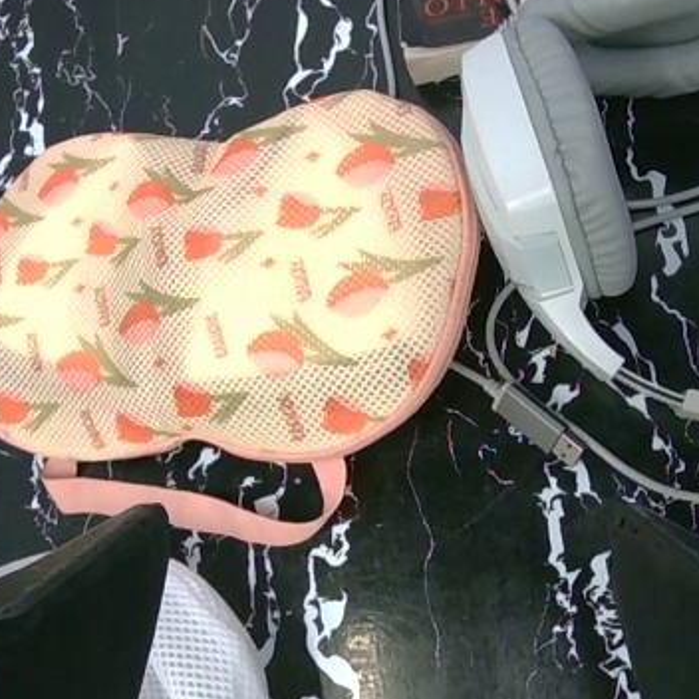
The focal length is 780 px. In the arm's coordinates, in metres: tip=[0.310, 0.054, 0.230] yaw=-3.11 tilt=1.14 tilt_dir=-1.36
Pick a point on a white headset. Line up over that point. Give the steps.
White headset: pixel (562, 157)
Spot straight below the gripper: (561, 571)
Offset right in the picture ≈ 0.025 m
Offset up in the picture ≈ 0.142 m
Picture right, in the arm's axes = (cos(yaw), sin(yaw)) = (cos(-3.11), sin(-3.11)) = (-1.000, -0.032)
Picture up, in the arm's axes = (-sin(yaw), cos(yaw)) = (0.032, -1.000)
Move = offset right × picture right + offset up × picture up = 0.025 × (-1.000, -0.032) + 0.142 × (0.032, -1.000) = (-0.020, -0.143) m
Target = tip + move = (0.310, 0.054) + (-0.020, -0.143) = (0.290, -0.089) m
Length of the move = √((-0.020)² + (-0.143)²) = 0.144 m
Lined up before the move (within 0.02 m)? 0.144 ≥ 0.02, so no
